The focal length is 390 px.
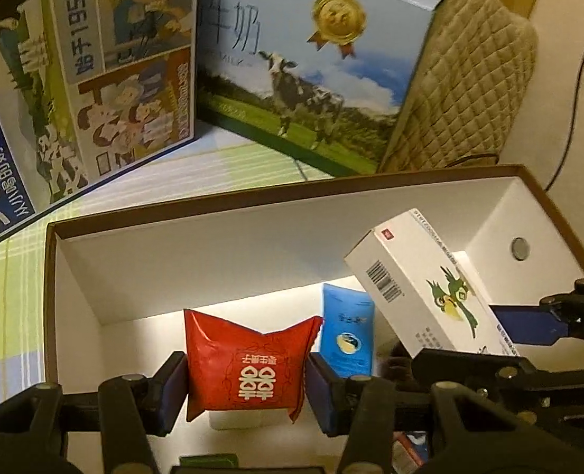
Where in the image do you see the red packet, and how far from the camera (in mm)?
(250, 363), 140 mm

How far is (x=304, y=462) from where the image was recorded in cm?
22.8

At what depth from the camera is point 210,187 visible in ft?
1.22

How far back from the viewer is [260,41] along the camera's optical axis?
1.088ft

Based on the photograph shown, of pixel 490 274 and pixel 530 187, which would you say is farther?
pixel 490 274

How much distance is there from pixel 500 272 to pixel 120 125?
0.37 meters

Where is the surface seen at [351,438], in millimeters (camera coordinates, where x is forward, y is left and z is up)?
(70, -13, -39)

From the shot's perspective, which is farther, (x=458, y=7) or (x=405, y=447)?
(x=458, y=7)

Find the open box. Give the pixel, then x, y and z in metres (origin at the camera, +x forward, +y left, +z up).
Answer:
[68,300], at (0.184, 0.118, -0.032)

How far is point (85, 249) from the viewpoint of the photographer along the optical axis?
0.19 m

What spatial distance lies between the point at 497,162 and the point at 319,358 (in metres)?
0.75

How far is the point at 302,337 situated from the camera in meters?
0.15

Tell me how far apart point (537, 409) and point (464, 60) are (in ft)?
1.88

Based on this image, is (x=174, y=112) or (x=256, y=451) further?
(x=174, y=112)

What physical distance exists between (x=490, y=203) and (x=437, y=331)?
0.669ft

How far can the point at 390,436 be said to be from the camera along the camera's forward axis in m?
0.07

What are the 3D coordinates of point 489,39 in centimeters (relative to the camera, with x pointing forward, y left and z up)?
(51.7, -32.2, 31.6)

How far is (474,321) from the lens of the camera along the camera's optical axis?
0.16 m

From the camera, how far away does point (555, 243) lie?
0.26 meters
